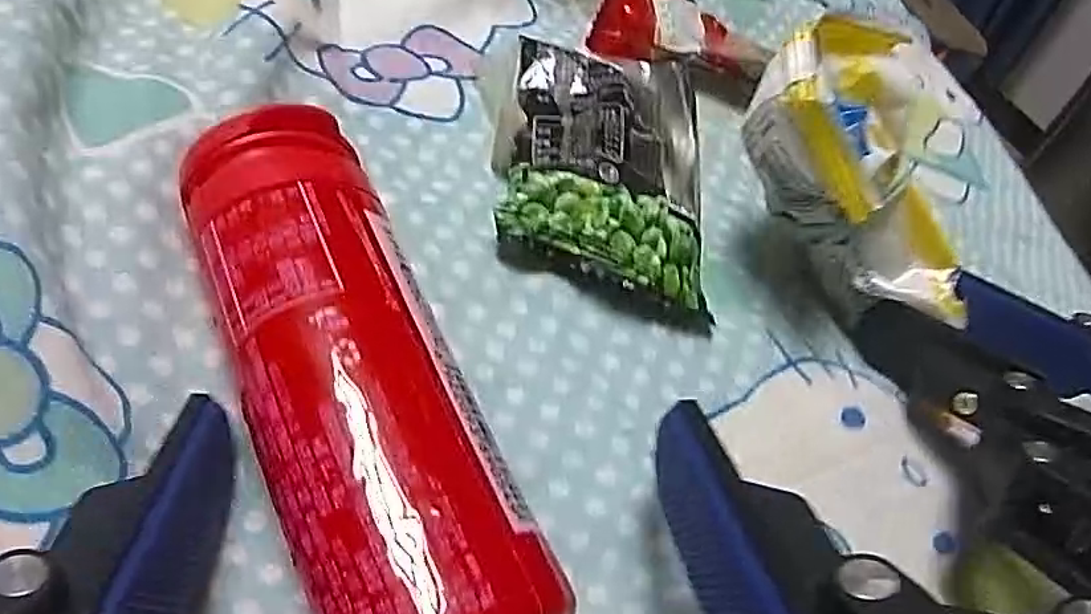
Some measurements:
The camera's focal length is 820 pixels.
Q: A lid slides in horizontally and hides the glossy red plastic cylindrical bottle at (x=427, y=570) only after hiding the small black-and-green pea snack packet at (x=597, y=139). From which side of the image does it enter: right or left?
1) right
2) left
A: 1)
Q: Suppose someone mistakenly exchanged the positions of the small black-and-green pea snack packet at (x=597, y=139) and the glossy red plastic cylindrical bottle at (x=427, y=570). Would the small black-and-green pea snack packet at (x=597, y=139) end up on the left or right of the glossy red plastic cylindrical bottle at (x=427, y=570) from this camera's view?
1) left
2) right
A: 1)
Q: Rebuilding this photo as paper cutout layers, should the glossy red plastic cylindrical bottle at (x=427, y=570) be placed behind the small black-and-green pea snack packet at (x=597, y=139)?
1) no
2) yes
A: 1)
